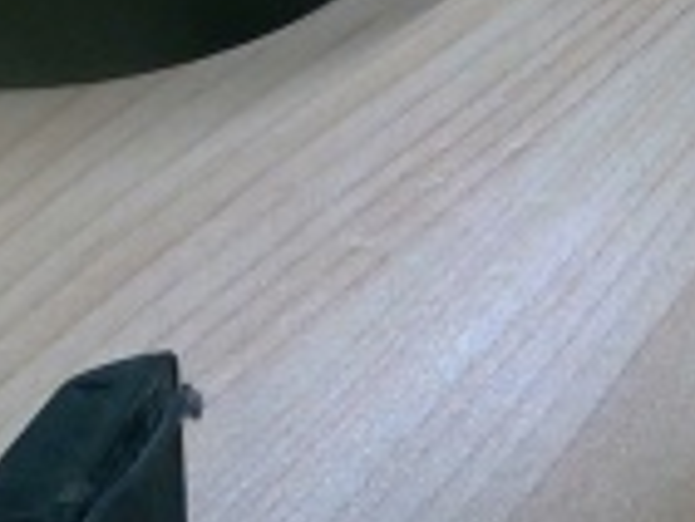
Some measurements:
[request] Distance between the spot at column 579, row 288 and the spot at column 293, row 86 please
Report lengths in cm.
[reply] about 6.2 cm
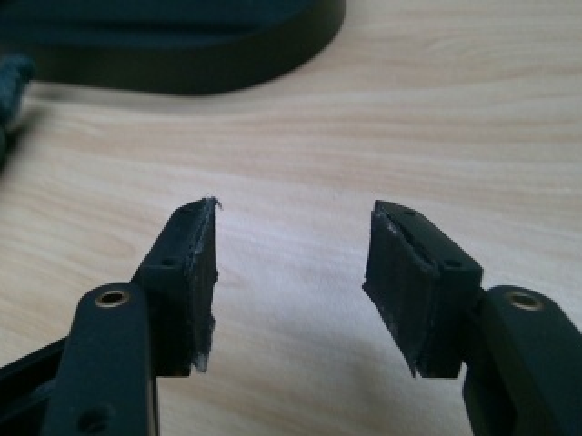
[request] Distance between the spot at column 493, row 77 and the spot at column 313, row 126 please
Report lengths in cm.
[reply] about 8.8 cm
